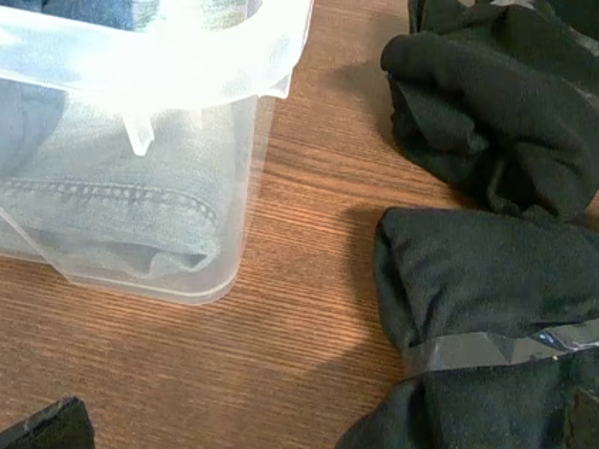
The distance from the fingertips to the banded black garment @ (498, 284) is 124 millimeters.
